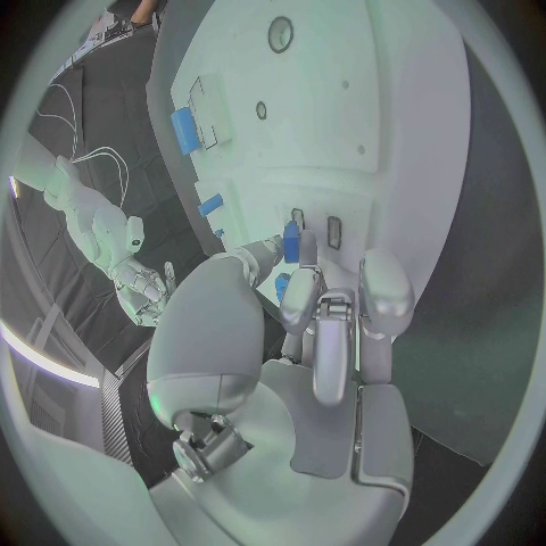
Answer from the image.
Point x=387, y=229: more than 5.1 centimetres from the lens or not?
Yes
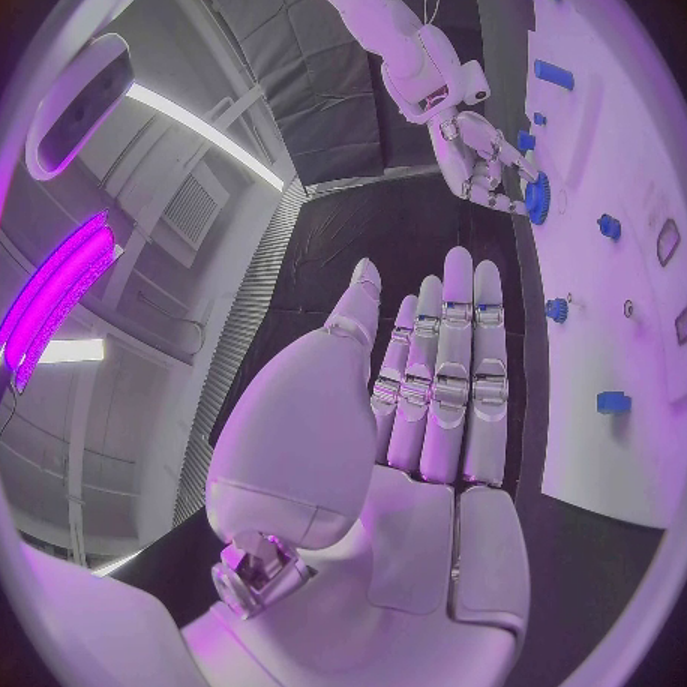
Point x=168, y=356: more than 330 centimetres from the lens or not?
No
